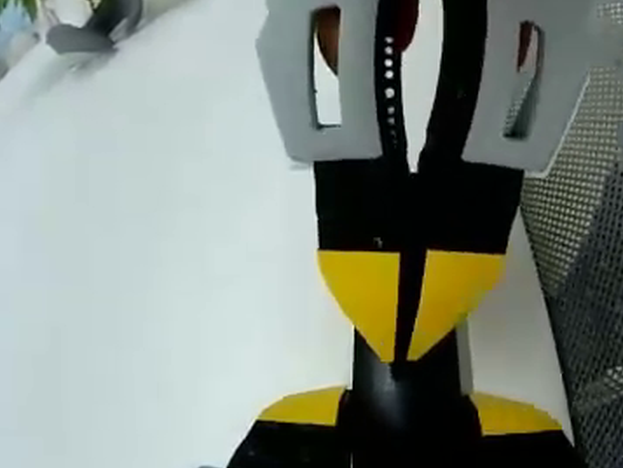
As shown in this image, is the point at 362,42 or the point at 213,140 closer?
the point at 362,42

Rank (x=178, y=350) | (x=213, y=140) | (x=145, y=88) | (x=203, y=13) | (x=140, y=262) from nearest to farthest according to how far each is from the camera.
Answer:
(x=178, y=350)
(x=140, y=262)
(x=213, y=140)
(x=145, y=88)
(x=203, y=13)

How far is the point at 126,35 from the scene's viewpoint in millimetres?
450

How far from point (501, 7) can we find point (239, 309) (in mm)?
158

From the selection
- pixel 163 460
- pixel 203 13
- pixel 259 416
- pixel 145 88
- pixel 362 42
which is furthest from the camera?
pixel 203 13

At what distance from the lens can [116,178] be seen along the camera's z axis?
0.821 ft

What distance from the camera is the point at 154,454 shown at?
0.140 m

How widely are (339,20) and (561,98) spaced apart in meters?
0.053

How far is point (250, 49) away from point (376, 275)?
29.6 centimetres

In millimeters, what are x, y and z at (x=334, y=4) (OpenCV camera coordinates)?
(2, -46, 65)

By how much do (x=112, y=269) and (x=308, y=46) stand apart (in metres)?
0.190

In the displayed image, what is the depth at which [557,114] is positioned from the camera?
68mm

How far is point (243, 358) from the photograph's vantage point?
15.8 centimetres

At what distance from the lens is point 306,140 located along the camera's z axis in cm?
8.3

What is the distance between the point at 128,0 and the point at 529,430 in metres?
0.615

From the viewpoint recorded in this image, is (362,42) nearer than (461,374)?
Yes

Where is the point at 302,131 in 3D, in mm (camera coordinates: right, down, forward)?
(-3, -23, 82)

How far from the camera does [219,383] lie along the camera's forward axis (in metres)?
0.154

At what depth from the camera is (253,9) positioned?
1.266 feet

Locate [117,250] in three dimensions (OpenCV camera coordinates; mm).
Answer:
(-124, 12, 211)

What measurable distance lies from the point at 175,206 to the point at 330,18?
0.176 meters

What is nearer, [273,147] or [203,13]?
[273,147]

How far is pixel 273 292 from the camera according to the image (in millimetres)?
173
